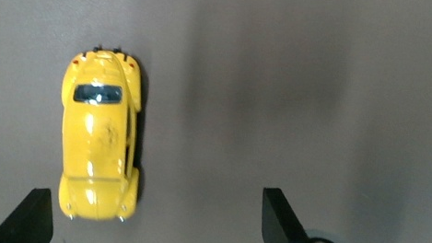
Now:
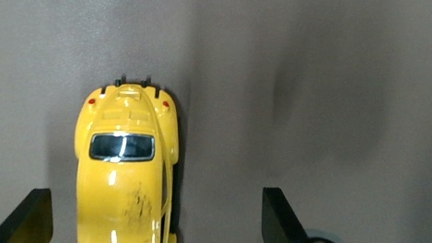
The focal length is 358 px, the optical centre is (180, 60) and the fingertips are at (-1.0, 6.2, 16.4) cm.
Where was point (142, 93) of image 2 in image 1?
[114, 57]
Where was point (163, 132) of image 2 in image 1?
[129, 85]
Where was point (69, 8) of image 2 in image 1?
out of view
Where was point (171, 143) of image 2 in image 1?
[135, 94]
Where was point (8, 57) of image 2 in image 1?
[10, 27]
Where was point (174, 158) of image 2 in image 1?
[137, 107]
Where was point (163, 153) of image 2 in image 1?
[128, 100]
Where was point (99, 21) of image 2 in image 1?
[83, 1]
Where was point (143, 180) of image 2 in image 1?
[112, 117]
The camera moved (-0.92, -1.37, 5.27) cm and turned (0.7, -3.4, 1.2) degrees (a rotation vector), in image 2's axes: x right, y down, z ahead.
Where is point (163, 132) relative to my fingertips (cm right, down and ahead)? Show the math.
In image 1: (129, 85)
Lens distortion: small
Without the rotation = (129, 85) rotated by (-0.7, 3.4, -1.2) degrees = (151, 90)
Parallax in y = 90 - 132 = -42 px
Pixels from centre = 90 - 60 = 30 px
Depth = (focal length · move down - pixels from centre · move ahead) / parallax = (358 · (-1.37) - 30 · 5.27) / (-42) = (-490.46 - 158.1) / (-42) = -648.56 / (-42) = 15.4 cm
Right of the camera = (x - centre x) · depth / focal length = (163 - 180) · 15.4 / 358 = -0.7 cm
Down from the camera = (y - centre y) · depth / focal length = (132 - 60) · 15.4 / 358 = 3.1 cm
From the fingertips = (right, down, depth) - fingertips = (-0.7, 3.1, 15.4) - (-1.0, 6.2, 16.4) = (0.3, -3.1, -1.0) cm
Between the fingers? no
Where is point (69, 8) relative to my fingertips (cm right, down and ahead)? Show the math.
In image 1: out of view, so can't triangulate
Estimated depth ≈ 16.2 cm
Right of the camera = (x - centre x) · depth / focal length = (69 - 180) · 16.2 / 358 = -5.0 cm
Down from the camera = (y - centre y) · depth / focal length = (8 - 60) · 16.2 / 358 = -2.4 cm
From the fingertips = (right, down, depth) - fingertips = (-5.0, -2.4, 16.2) - (-1.0, 6.2, 16.4) = (-4.0, -8.6, -0.2) cm
Between the fingers? no
